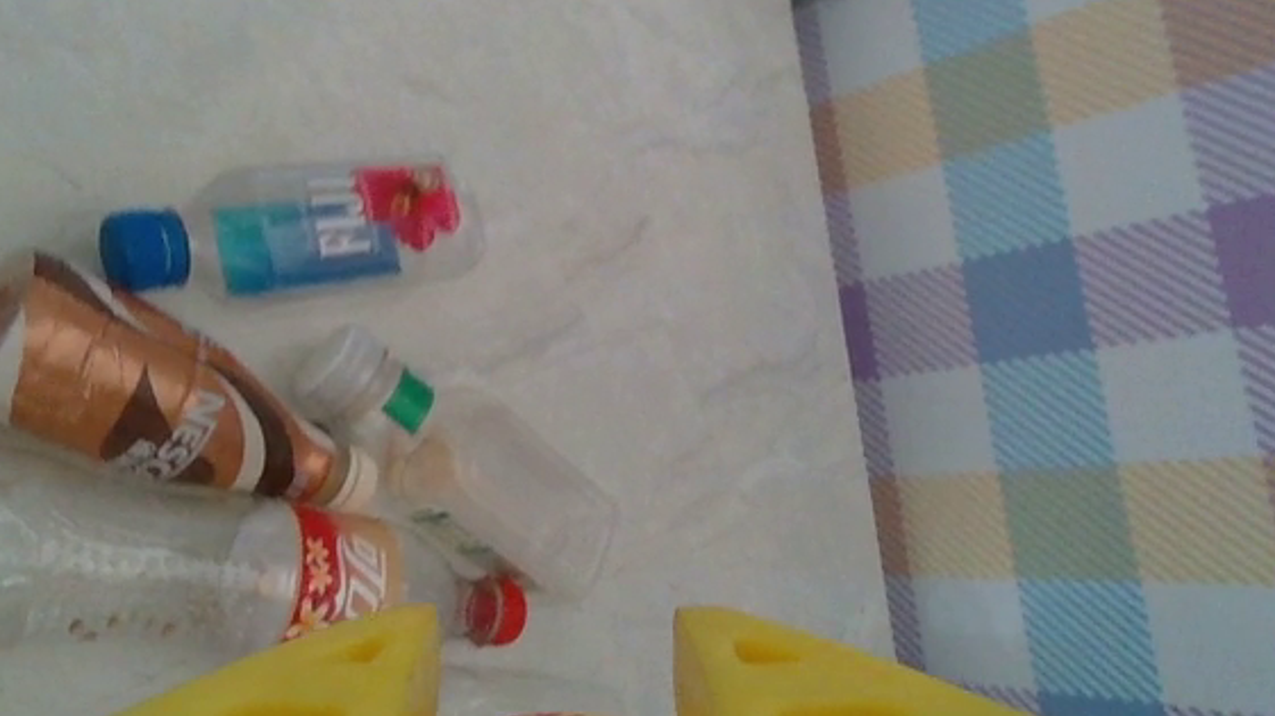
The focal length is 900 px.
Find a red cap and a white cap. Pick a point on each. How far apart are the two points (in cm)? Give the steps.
Red cap: at (496, 608), depth ~ 40.1 cm
White cap: at (332, 378), depth ~ 36.8 cm
Difference across the image ~ 12.4 cm
Depth difference = 40.1 - 36.8 = 3.3 cm
Distance = sqrt(difference across the image**2 + depth difference**2) = sqrt(12.4**2 + 3.3**2) = 12.8 cm
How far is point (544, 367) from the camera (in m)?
0.50
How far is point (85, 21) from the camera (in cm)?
36.2
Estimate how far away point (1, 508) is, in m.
0.27
